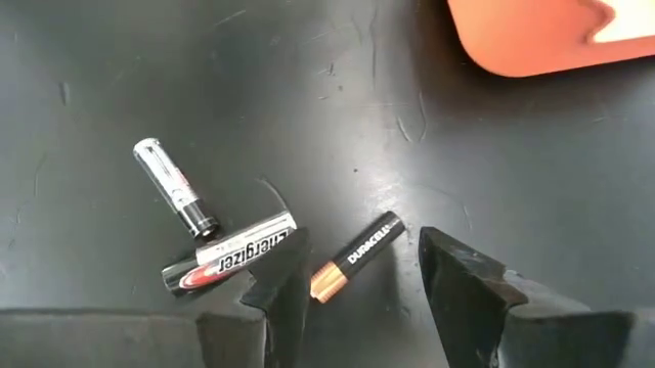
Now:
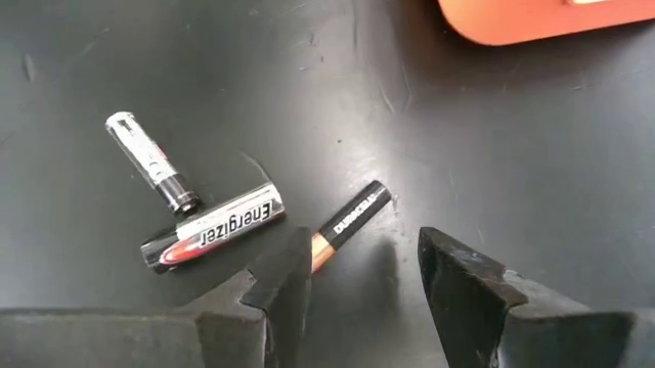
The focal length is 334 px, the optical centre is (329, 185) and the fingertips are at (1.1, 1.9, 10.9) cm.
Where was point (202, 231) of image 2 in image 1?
[220, 257]
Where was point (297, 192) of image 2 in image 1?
[312, 221]
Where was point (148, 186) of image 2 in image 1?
[171, 210]
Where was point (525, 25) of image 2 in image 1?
[543, 57]
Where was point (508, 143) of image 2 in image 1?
[524, 174]
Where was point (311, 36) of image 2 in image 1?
[330, 66]
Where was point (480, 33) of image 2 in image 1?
[498, 65]
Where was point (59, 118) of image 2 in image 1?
[90, 142]
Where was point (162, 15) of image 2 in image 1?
[189, 44]
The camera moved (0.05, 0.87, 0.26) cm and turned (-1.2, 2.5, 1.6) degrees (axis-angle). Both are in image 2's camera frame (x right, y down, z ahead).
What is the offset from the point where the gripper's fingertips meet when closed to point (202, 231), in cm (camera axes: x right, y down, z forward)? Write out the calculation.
Same point in image 1: (220, 257)
Lens distortion: small
With the camera's turn undone = (220, 257) rotated by (1.2, -2.5, -1.6) degrees = (206, 254)
Shift in y = 254 - 231 = 23 px
Pixels from centre = 254 - 185 = 69 px
Depth = (focal length × move down - pixels from centre × move ahead) / shift = (334 × 0.87 - 69 × 0.26) / 23 = (290.58 - 17.94) / 23 = 272.64 / 23 = 11.9 cm
Right of the camera = (x - centre x) × depth / focal length = (202 - 329) × 11.9 / 334 = -4.5 cm
Down from the camera = (y - centre y) × depth / focal length = (231 - 185) × 11.9 / 334 = 1.6 cm
Offset = (right, down, depth) - fingertips = (-4.5, 1.6, 11.9) - (1.1, 1.9, 10.9) = (-5.6, -0.3, 1.0) cm
Is that point where the fingertips would close? no
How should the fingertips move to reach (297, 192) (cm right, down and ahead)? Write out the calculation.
Same point in image 1: (312, 221)
Lens distortion: small
With the camera's turn undone = (312, 221) rotated by (1.2, -2.5, -1.6) degrees = (298, 215)
Shift in y = 215 - 192 = 23 px
Pixels from centre = 215 - 185 = 30 px
Depth = (focal length × move down - pixels from centre × move ahead) / shift = (334 × 0.87 - 30 × 0.26) / 23 = (290.58 - 7.8) / 23 = 282.78 / 23 = 12.3 cm
Right of the camera = (x - centre x) × depth / focal length = (297 - 329) × 12.3 / 334 = -1.2 cm
Down from the camera = (y - centre y) × depth / focal length = (192 - 185) × 12.3 / 334 = 0.3 cm
Offset = (right, down, depth) - fingertips = (-1.2, 0.3, 12.3) - (1.1, 1.9, 10.9) = (-2.3, -1.6, 1.4) cm
Is that point where the fingertips would close? no
